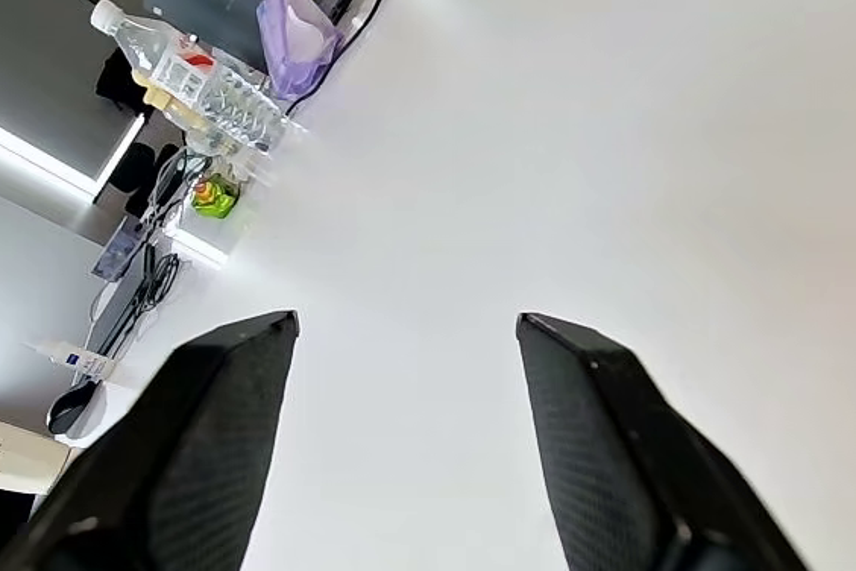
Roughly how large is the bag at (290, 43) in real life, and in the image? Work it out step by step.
True size ≈ 11.9 cm
Opposite edges: (257, 7), (320, 75)
Apparent size = √((320 − 257)² + (75 − 7)²) = 93 px
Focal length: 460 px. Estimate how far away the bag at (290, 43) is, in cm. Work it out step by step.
Distance = focal length × true size ÷ apparent size = 460 × 11.9 ÷ 93 = 58.9 cm
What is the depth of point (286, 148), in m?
0.556
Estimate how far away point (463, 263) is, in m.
0.201
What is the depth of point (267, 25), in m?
0.580
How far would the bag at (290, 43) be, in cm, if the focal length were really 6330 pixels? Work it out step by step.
Distance = focal length × true size ÷ apparent size = 6330 × 11.9 ÷ 93 = 810.0 cm
